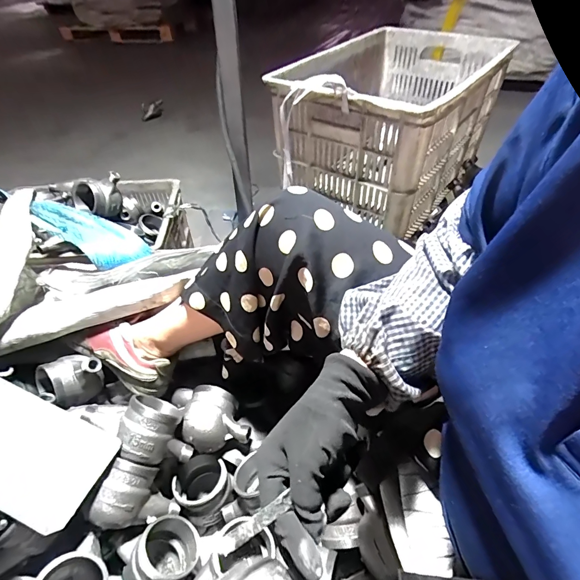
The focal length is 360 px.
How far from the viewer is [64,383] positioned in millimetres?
589

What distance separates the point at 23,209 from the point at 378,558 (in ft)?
2.478

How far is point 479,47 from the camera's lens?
2.588 ft

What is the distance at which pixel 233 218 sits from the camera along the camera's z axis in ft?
4.468

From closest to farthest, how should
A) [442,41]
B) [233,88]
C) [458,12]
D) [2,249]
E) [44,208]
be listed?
1. [2,249]
2. [44,208]
3. [442,41]
4. [233,88]
5. [458,12]

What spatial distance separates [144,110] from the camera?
201.4cm

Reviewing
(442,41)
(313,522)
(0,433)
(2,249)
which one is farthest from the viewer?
(442,41)

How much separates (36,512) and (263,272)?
1.280 ft

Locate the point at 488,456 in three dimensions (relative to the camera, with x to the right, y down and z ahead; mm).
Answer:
(117, 98, 214)

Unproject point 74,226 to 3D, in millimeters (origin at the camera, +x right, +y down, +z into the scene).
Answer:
(-376, -111, 633)

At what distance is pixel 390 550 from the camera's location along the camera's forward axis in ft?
1.396

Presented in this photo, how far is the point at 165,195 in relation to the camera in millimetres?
1035

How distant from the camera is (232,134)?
1.007 meters

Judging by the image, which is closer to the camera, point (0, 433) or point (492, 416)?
point (492, 416)

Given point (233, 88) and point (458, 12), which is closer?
point (233, 88)

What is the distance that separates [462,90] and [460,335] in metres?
0.491

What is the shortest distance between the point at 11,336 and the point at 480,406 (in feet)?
2.174

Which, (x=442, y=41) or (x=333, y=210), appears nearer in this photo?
(x=333, y=210)

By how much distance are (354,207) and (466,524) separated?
21.05 inches

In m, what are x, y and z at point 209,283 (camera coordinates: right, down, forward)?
(-0.113, -0.009, 0.511)

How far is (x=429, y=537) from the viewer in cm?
36.4

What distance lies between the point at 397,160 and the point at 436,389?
0.387 metres

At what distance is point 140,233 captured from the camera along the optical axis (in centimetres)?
90.9
